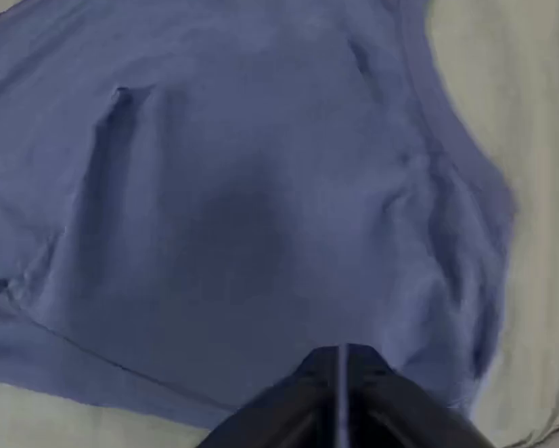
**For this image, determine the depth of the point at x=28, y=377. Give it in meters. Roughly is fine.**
Roughly 0.18 m.

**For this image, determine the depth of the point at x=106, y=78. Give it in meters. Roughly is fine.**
Roughly 0.27 m.

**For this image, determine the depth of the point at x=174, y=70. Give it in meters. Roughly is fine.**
Roughly 0.25 m.

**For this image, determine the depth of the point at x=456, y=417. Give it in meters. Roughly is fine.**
Roughly 0.07 m.

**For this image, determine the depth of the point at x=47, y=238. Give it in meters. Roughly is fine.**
Roughly 0.22 m.

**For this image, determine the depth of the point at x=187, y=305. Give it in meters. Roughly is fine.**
Roughly 0.18 m.

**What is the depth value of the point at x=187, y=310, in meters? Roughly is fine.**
Roughly 0.18 m.

